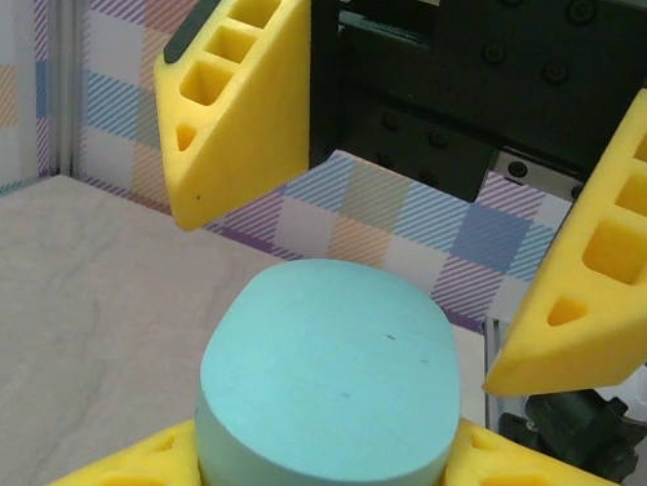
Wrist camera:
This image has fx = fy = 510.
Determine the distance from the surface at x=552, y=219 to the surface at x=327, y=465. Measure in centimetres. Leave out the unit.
71.4

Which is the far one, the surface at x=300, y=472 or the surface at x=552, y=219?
surface at x=552, y=219

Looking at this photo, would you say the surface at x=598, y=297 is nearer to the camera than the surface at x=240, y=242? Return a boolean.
True

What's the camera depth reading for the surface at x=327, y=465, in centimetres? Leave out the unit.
6.0

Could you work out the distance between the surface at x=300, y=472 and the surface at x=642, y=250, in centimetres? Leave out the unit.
7.1

